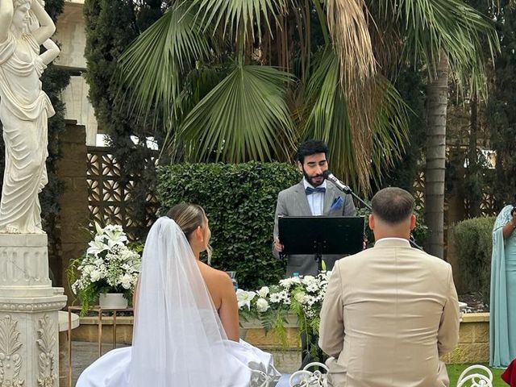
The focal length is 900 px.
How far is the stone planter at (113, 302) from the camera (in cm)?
676.6
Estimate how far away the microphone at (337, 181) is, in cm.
583.6
